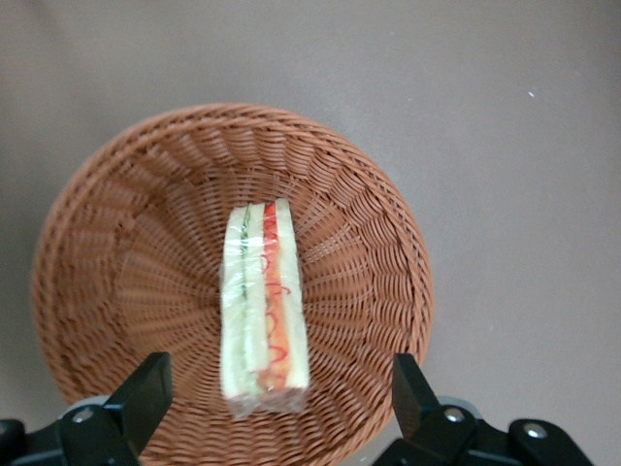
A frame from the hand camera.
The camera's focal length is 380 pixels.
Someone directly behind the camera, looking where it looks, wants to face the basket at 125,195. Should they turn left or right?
left
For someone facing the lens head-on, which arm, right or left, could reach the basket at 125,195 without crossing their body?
right
